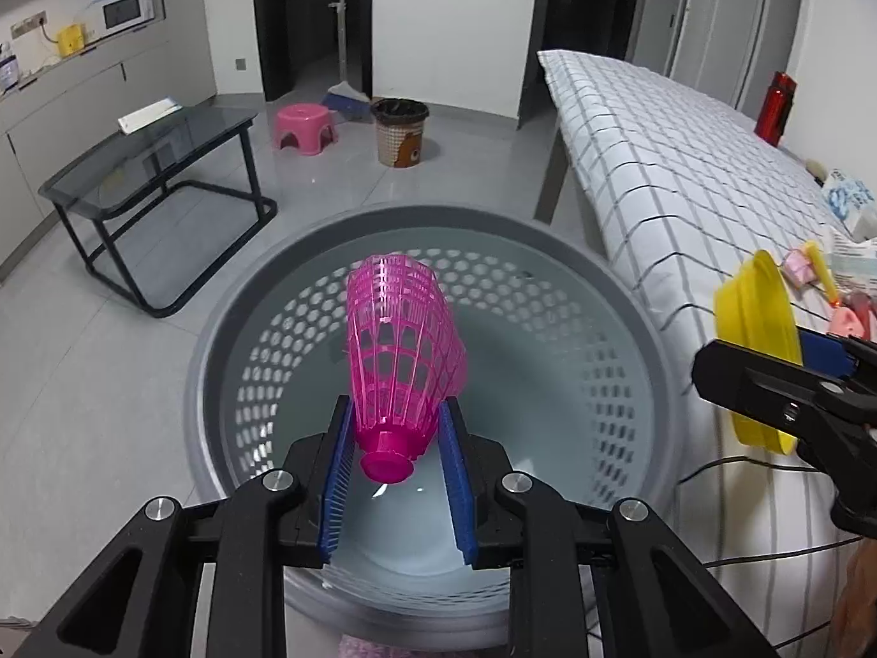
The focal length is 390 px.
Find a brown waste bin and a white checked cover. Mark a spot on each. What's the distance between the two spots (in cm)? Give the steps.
Brown waste bin: pixel (400, 131), depth ~ 158.7 cm
White checked cover: pixel (684, 163), depth ~ 32.2 cm
Difference across the image ~ 68.2 cm
Depth difference = 158.7 - 32.2 = 126.5 cm
Straight-line distance = sqrt(difference across the image**2 + depth difference**2) = sqrt(68.2**2 + 126.5**2) = 143.7 cm
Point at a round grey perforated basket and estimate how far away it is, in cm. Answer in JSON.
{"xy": [640, 342], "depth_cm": 20.1}
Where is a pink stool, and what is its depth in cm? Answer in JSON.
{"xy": [305, 128], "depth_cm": 173.0}
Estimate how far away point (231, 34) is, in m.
2.05
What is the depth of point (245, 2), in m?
1.86
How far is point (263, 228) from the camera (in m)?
1.42
